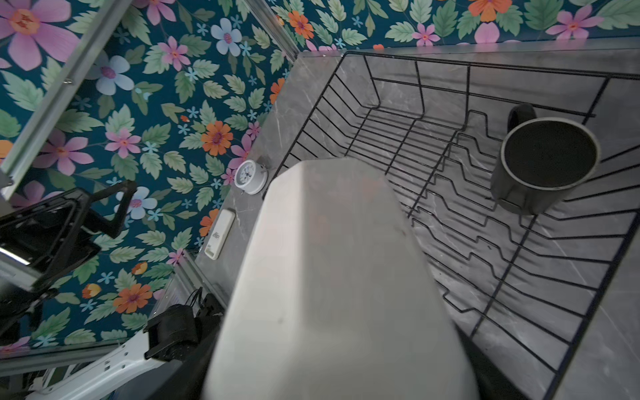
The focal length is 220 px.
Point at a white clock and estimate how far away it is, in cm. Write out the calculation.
Position in the image: (250, 179)
Edges: (243, 190), (258, 164)
Size in the image = sqrt((258 - 243)^2 + (190 - 164)^2) = 30 px
True size ≈ 7.9 cm
Depth = focal length * true size / size in the image = 220 * 7.9 / 30 = 57.9 cm
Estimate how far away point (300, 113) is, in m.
0.659
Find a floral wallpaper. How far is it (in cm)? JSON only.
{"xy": [161, 121], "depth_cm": 60.2}
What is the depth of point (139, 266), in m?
0.665
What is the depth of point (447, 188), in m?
0.391
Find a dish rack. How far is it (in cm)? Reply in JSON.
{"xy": [412, 114], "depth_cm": 47.1}
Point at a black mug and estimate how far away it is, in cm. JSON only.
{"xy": [550, 150], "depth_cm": 23.4}
